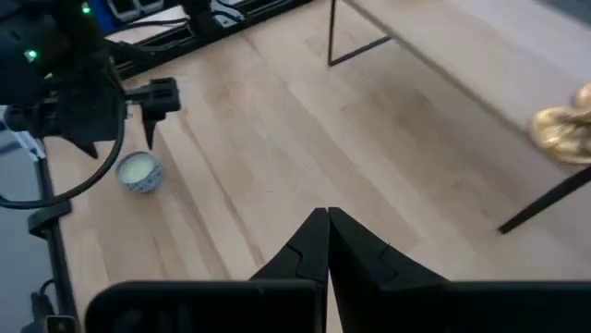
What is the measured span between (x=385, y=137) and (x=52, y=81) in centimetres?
42.4

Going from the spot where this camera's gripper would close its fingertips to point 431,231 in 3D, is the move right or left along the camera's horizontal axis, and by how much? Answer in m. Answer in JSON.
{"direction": "right", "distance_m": 0.170}

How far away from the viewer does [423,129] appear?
48.5 cm

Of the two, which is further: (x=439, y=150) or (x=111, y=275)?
(x=439, y=150)

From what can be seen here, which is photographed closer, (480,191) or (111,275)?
(111,275)

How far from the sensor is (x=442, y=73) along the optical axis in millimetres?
352

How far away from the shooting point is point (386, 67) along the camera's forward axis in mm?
567

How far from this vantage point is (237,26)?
645 millimetres

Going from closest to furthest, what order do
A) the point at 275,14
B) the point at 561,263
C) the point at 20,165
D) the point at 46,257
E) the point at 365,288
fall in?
the point at 365,288
the point at 561,263
the point at 46,257
the point at 20,165
the point at 275,14

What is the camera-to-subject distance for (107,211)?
0.44 metres

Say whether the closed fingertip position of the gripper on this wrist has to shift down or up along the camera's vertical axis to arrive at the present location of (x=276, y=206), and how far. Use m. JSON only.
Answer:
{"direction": "down", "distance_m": 0.036}

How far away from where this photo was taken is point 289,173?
457 millimetres

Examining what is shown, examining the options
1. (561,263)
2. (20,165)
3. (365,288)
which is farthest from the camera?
(20,165)

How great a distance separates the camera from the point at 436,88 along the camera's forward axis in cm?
53.2

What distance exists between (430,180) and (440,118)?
0.407 ft

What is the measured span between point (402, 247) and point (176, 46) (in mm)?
563

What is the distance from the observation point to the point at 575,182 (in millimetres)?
274

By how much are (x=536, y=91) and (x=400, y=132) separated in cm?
19.1

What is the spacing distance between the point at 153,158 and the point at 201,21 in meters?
0.32

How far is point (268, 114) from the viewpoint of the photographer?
0.52 meters

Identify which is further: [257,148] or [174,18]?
[174,18]

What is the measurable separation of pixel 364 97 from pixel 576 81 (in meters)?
0.28

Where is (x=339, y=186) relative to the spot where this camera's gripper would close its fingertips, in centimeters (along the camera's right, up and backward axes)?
(5.2, -0.7, -33.2)

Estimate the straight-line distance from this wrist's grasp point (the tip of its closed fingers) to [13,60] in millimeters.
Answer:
273

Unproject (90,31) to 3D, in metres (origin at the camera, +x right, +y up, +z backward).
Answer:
(-0.198, 0.131, -0.283)

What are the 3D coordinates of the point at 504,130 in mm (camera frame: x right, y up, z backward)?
(334, 61, -475)

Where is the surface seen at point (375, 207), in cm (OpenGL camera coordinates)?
(11.1, -5.5, -42.0)
